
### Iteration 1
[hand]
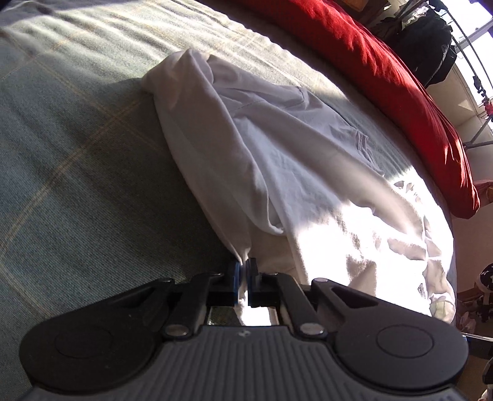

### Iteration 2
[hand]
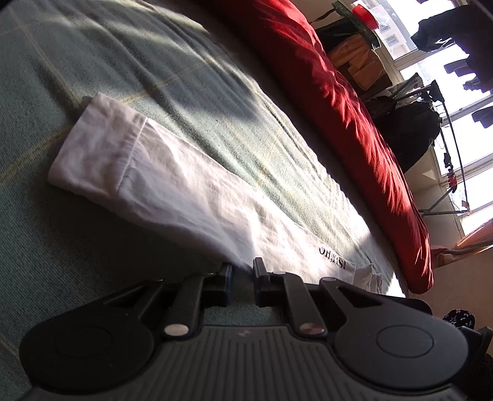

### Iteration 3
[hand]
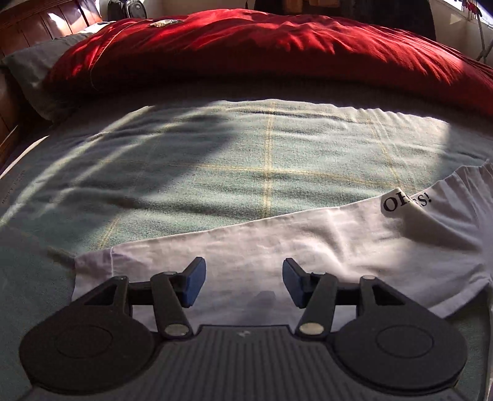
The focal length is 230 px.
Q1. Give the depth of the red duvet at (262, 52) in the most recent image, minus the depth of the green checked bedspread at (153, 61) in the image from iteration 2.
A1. 16.5 centimetres

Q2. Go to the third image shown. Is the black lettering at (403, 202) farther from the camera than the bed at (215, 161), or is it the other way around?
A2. The bed

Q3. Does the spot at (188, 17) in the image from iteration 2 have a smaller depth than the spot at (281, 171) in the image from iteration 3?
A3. No

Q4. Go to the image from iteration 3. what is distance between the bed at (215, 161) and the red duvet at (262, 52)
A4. 27.5 centimetres

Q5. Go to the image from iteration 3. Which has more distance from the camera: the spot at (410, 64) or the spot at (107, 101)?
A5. The spot at (107, 101)

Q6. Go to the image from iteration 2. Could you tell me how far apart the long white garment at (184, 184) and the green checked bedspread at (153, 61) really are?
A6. 15.8 centimetres

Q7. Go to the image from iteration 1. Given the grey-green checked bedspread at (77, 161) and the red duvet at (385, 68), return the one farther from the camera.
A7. The red duvet

